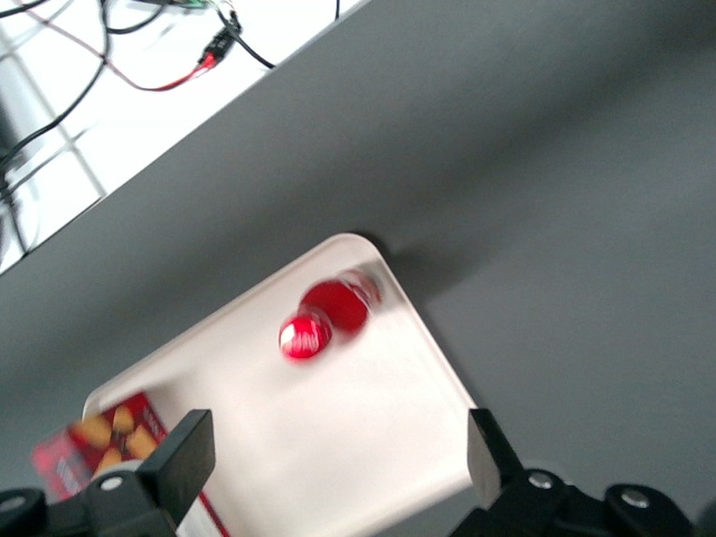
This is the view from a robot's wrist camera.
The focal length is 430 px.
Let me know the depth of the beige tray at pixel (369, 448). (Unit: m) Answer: 0.417 m
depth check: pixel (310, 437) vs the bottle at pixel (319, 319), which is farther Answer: Pixel (310, 437)
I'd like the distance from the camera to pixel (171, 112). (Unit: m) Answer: 0.515 m
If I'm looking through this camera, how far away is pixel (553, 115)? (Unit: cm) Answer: 37.5 cm
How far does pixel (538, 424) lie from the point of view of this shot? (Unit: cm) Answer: 39.6 cm
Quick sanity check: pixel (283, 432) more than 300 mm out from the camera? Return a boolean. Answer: True
